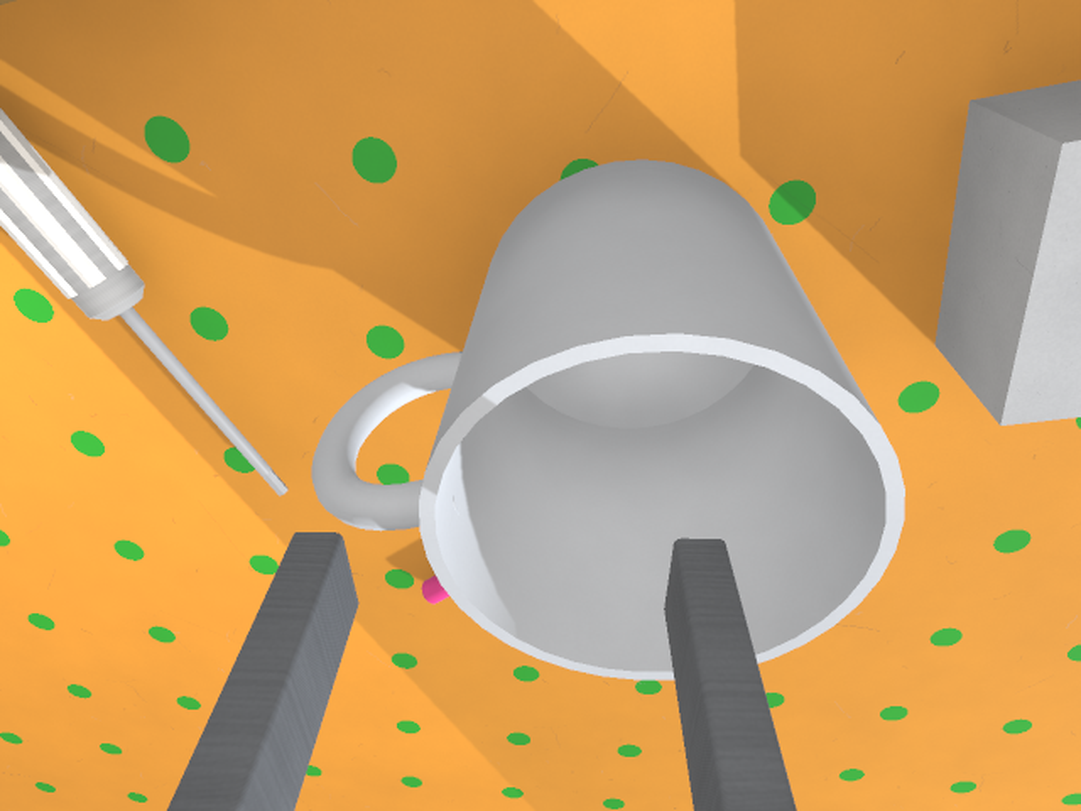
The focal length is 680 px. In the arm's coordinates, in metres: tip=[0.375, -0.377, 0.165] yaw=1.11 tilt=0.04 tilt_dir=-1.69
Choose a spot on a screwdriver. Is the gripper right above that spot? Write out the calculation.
Screwdriver: at (88, 264)
Going straight down, the gripper lands at: (538, 359)
Offset right in the image ≈ -0.122 m
Offset up in the image ≈ 0.033 m
Image right, in the arm's axes = (cos(yaw), sin(yaw)) = (cos(1.11), sin(1.11)) = (0.445, 0.896)
Image up, in the arm's axes = (-sin(yaw), cos(yaw)) = (-0.896, 0.445)
Move = offset right × image right + offset up × image up = -0.122 × (0.445, 0.896) + 0.033 × (-0.896, 0.445) = (-0.084, -0.095) m
Goal = tip + move = (0.375, -0.377) + (-0.084, -0.095) = (0.291, -0.472) m
Distance to move = √((-0.084)² + (-0.095)²) = 0.127 m
Lined up (within 0.02 m)? 0.127 ≥ 0.02, so no
